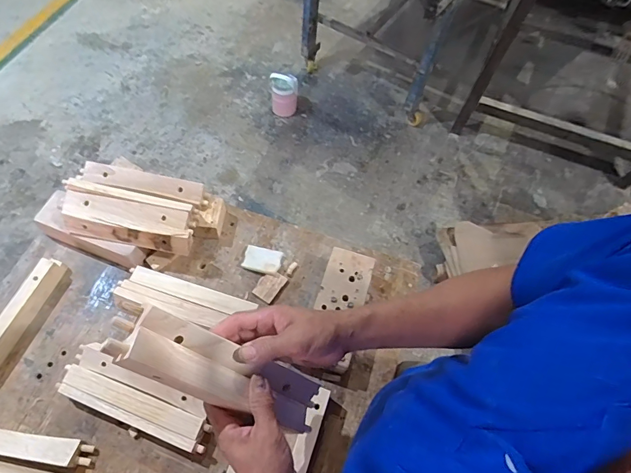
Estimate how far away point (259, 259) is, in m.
0.79
